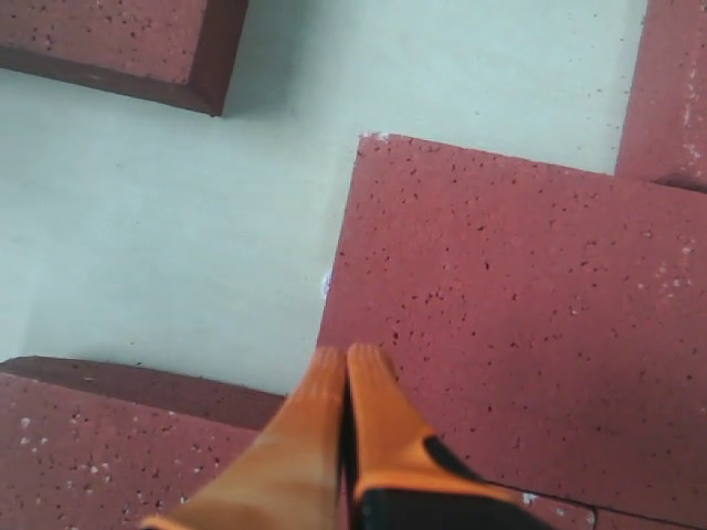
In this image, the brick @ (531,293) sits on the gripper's right.
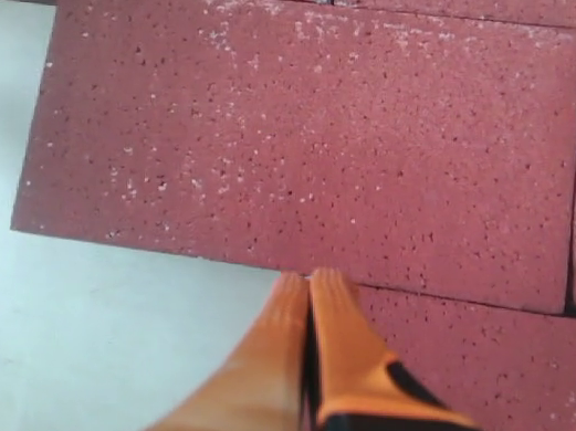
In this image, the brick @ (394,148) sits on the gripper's right.
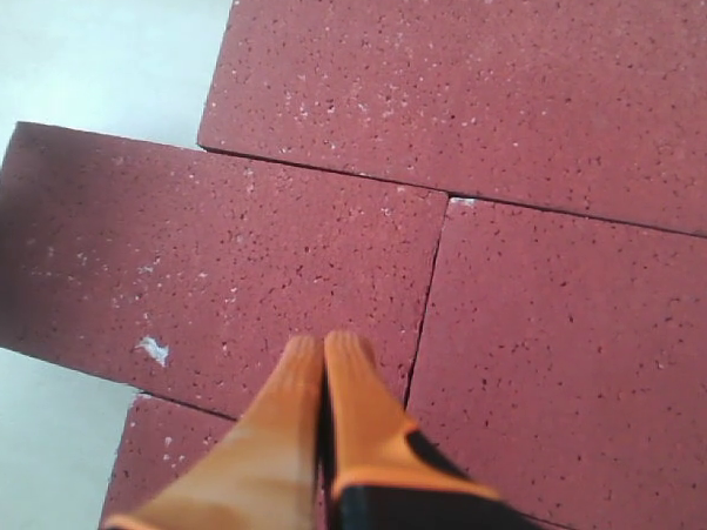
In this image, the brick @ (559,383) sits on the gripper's right.
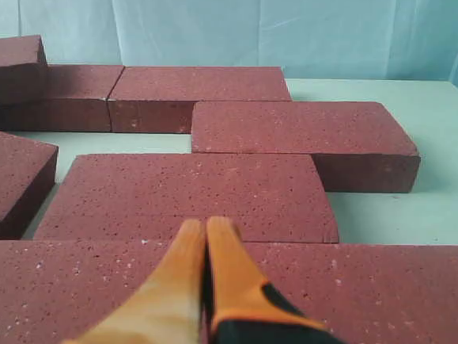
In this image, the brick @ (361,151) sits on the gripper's right.
